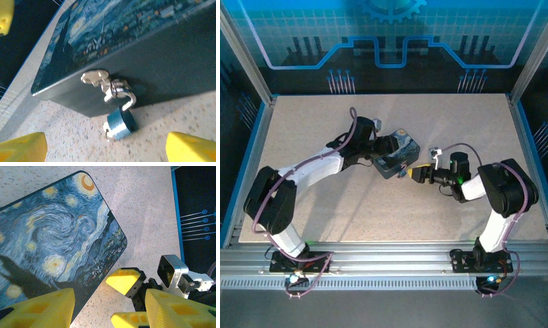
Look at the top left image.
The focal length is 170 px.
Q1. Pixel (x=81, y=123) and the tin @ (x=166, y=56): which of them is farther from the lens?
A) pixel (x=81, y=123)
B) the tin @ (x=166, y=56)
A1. A

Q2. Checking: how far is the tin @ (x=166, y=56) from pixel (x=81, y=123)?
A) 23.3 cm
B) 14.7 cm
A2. B

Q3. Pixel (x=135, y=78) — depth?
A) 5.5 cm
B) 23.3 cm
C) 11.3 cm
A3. C

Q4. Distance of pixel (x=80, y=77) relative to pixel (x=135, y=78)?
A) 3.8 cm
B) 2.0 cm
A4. A

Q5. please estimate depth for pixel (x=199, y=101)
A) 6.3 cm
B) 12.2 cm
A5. B

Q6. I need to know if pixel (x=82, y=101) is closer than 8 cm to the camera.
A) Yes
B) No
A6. B

